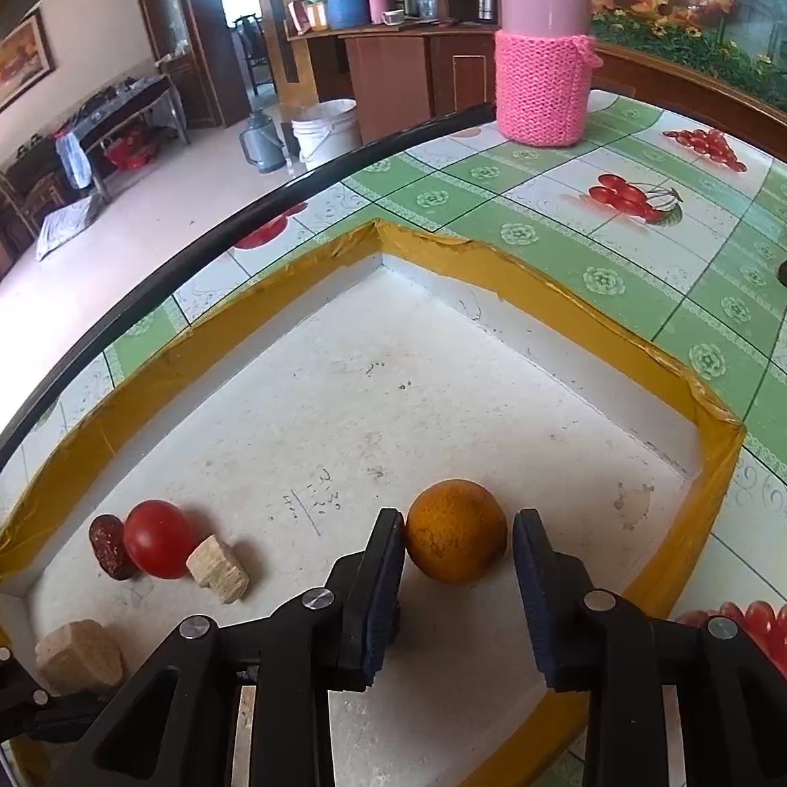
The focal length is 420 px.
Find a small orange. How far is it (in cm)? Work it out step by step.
Pixel: (456, 525)
Edges: (456, 479), (456, 583)
Apparent span = 583 − 479 = 104 px
True span ≈ 3.0 cm
Depth = focal length × true span ÷ apparent span = 420 × 3.0 ÷ 104 = 12.1 cm
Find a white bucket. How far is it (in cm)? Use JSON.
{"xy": [328, 130], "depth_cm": 134.4}
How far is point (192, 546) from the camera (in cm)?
12.3
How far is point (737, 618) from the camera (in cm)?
11.5
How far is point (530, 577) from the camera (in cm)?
9.2
